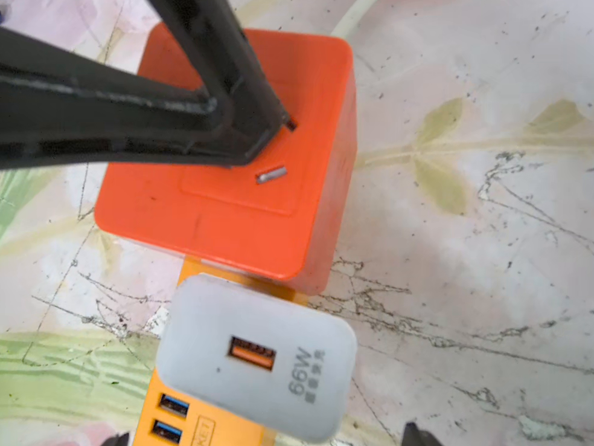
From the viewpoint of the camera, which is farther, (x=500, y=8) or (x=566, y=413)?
(x=500, y=8)

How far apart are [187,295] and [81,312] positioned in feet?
0.371

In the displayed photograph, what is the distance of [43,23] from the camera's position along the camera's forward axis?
24.4cm

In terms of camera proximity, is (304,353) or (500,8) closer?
(304,353)

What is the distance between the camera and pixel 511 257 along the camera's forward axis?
17.5 centimetres

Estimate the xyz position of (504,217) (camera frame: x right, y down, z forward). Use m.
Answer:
(0.086, -0.002, 0.178)

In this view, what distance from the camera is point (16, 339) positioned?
20.3 centimetres

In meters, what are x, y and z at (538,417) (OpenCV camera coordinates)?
(0.091, 0.069, 0.162)

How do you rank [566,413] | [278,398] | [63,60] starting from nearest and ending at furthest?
[63,60] → [278,398] → [566,413]

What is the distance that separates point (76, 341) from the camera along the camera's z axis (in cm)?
19.8

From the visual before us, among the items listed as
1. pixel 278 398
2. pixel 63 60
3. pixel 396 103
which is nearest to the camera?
pixel 63 60

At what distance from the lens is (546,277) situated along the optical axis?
17.1 cm

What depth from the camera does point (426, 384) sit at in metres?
0.170

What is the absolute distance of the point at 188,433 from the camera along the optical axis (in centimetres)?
15.0

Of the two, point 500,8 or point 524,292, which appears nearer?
point 524,292

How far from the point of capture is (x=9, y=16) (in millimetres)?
251

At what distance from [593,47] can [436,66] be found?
6.3 cm

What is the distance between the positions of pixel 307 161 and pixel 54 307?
16.5cm

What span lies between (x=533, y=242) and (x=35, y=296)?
9.48 inches

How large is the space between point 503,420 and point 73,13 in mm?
301

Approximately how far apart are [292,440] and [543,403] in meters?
0.099

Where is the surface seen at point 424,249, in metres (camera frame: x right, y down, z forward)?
(0.054, 0.011, 0.181)

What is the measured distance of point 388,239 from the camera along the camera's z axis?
184 mm
